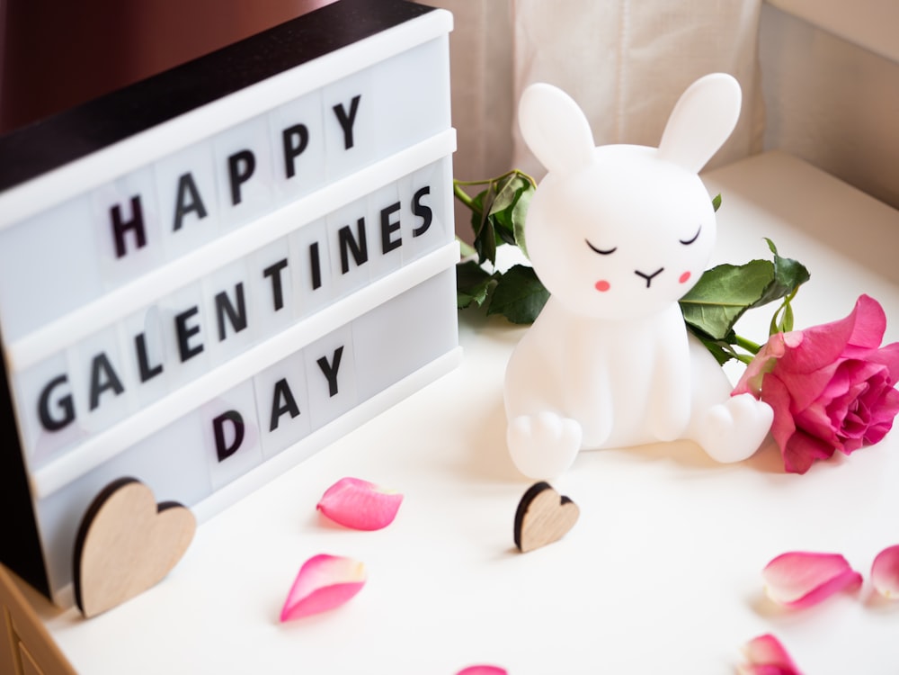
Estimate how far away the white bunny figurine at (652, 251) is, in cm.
66.3
